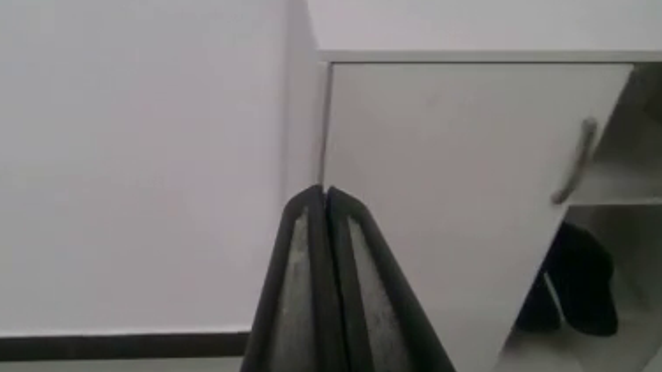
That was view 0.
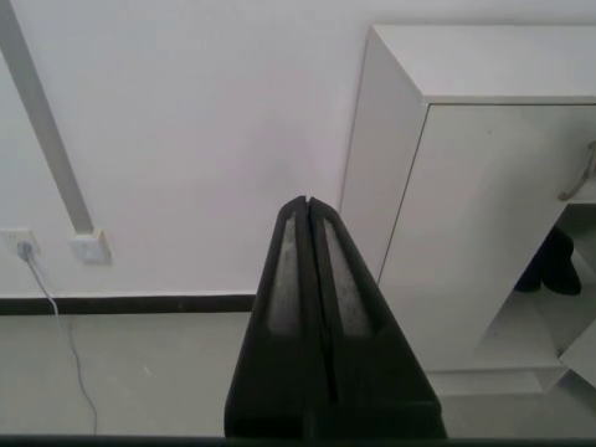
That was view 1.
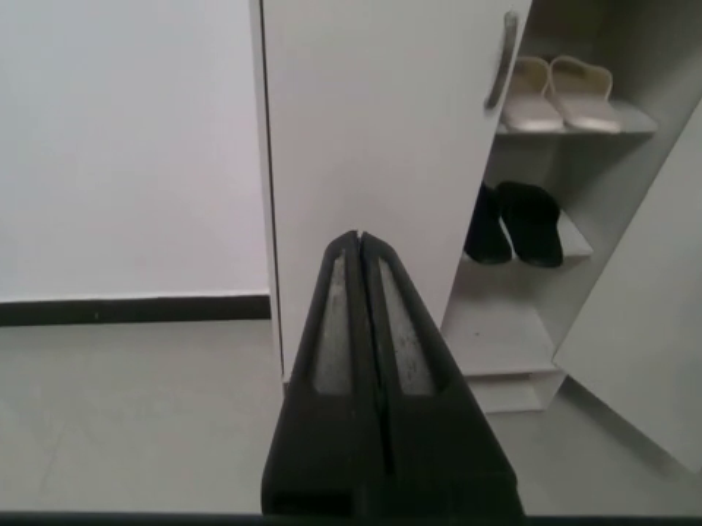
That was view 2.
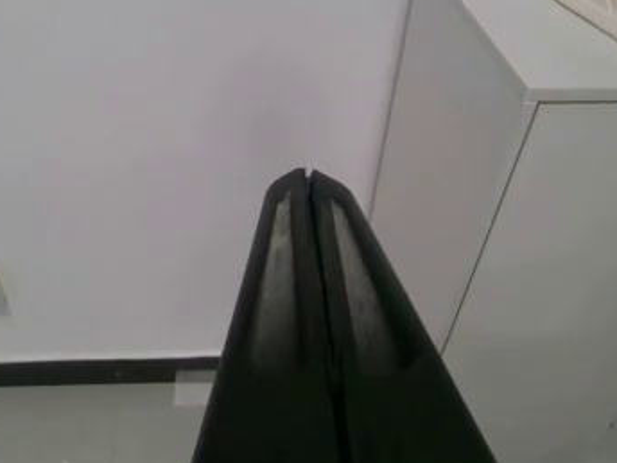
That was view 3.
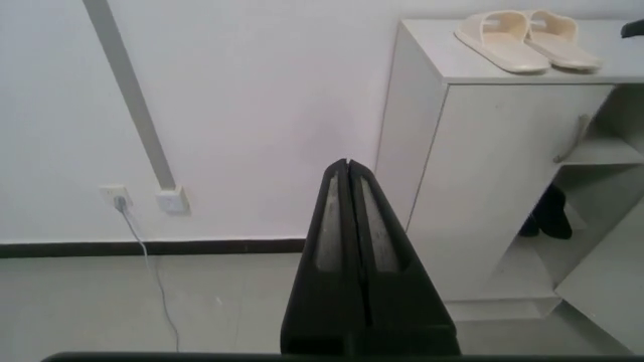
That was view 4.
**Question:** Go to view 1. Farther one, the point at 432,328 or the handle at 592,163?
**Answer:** point at 432,328

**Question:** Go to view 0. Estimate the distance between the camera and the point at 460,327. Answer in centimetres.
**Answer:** 76.6

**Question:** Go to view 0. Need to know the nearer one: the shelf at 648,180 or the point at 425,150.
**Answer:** point at 425,150

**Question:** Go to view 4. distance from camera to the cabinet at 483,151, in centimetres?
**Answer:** 59.5

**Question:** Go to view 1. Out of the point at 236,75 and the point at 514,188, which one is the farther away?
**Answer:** point at 236,75

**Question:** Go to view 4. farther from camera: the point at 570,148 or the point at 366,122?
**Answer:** point at 366,122

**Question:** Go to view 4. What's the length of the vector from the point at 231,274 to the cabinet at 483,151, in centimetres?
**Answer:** 96.0

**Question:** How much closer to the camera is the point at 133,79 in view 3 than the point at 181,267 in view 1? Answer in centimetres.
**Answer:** 41.8

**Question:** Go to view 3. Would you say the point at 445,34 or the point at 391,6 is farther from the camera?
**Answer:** point at 391,6

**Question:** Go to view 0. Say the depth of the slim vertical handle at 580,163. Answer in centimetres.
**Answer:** 59.7

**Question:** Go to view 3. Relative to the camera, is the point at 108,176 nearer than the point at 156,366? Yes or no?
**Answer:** yes

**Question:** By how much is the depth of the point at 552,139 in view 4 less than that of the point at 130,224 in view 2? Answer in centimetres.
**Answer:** 39.4

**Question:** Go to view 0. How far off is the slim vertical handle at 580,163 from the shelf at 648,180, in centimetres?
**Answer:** 25.7

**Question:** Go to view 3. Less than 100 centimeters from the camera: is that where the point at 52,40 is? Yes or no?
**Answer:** yes

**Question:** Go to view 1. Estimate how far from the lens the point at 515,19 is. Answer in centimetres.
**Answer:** 77.4

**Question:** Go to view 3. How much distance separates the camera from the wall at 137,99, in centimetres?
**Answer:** 73.6

